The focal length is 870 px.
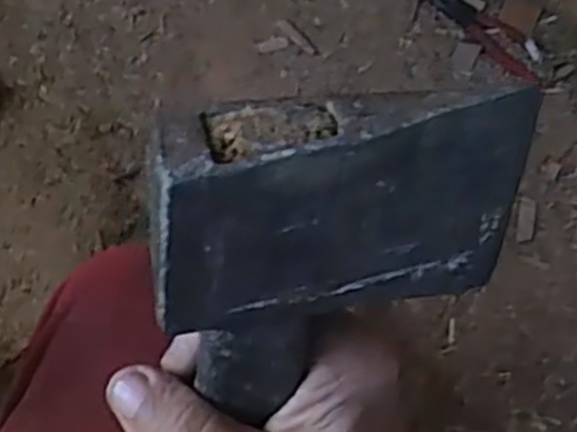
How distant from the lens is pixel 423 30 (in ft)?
3.773

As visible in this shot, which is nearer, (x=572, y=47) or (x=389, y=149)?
(x=389, y=149)

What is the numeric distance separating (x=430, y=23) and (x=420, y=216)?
37.01 inches

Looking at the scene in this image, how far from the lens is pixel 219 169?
221 mm

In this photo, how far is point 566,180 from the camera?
1.145m

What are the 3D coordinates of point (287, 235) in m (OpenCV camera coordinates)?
(0.000, 0.005, 0.240)

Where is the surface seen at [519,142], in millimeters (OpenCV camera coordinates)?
(67, -21, 251)

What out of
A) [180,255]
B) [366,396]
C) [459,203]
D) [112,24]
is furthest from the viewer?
[112,24]

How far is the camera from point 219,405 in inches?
11.28

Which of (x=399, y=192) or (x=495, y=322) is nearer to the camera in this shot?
(x=399, y=192)

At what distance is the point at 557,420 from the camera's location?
117.5 cm

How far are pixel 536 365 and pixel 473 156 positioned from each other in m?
0.991

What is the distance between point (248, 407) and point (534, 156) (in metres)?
0.938

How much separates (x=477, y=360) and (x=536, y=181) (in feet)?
0.825

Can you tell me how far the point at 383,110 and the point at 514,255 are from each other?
956 mm

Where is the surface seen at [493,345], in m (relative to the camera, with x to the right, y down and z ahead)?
(0.275, 0.174, 1.164)

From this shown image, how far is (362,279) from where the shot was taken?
26.5cm

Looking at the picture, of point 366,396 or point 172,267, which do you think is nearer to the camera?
point 172,267

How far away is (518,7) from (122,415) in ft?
3.230

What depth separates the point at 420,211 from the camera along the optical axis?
0.255m

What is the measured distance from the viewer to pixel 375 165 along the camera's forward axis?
236mm

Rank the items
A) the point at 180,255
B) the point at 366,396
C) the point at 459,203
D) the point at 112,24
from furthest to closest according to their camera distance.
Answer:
the point at 112,24 → the point at 366,396 → the point at 459,203 → the point at 180,255

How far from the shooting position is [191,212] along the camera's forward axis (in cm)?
22.5
